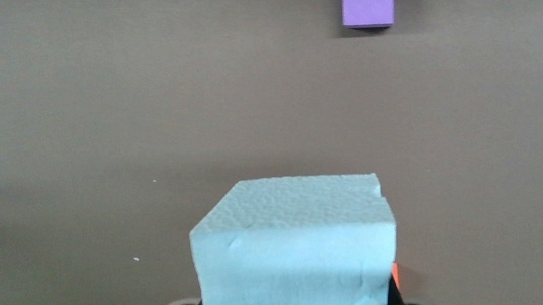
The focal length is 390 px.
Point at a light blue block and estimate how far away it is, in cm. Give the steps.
Location: (295, 250)
Edges: (199, 280), (388, 280)
Apparent size = 388 - 199 = 189 px
True size ≈ 5.3 cm
Distance = focal length * true size / apparent size = 390 * 5.3 / 189 = 10.9 cm
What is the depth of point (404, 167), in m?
0.573
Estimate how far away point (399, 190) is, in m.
0.582
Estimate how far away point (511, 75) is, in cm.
52.5
